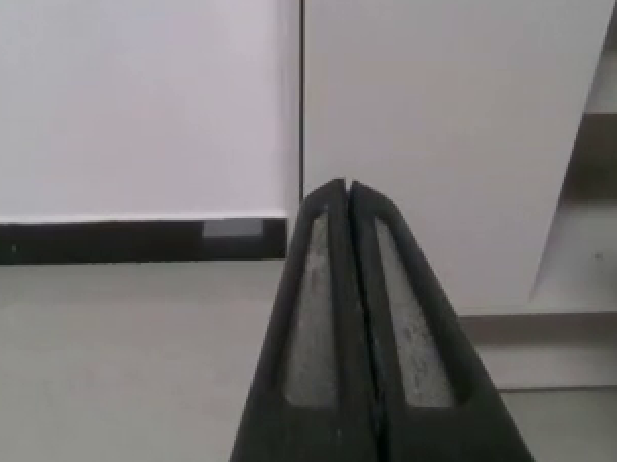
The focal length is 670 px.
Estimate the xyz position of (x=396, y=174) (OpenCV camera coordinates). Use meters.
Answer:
(0.062, -0.042, 0.486)

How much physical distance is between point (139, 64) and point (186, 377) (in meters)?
0.314

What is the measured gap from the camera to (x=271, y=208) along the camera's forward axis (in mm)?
757

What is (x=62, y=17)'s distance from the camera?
619mm

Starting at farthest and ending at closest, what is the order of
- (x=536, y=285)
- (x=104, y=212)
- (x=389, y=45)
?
(x=104, y=212)
(x=536, y=285)
(x=389, y=45)

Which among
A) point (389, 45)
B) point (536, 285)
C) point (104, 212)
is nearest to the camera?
point (389, 45)

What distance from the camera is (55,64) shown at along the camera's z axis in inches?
25.35

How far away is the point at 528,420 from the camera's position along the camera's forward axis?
0.646 m

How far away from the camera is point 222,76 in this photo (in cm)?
66.4

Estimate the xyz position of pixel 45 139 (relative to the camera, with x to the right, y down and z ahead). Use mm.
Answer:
(-277, -96, 688)

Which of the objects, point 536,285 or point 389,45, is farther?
point 536,285

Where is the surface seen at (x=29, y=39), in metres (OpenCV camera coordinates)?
(-0.269, -0.184, 0.629)

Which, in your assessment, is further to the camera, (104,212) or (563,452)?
(104,212)

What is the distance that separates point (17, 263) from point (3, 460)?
0.822 feet

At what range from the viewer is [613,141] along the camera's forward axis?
73.4 cm

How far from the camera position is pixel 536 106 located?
46.3cm

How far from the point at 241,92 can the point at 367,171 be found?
9.58 inches

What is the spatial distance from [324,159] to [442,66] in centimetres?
10.2

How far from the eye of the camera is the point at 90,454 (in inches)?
23.48

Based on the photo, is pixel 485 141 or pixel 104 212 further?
pixel 104 212

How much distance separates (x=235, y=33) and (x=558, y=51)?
0.317 meters

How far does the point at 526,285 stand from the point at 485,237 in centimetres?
7.2

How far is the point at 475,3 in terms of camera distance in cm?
41.4
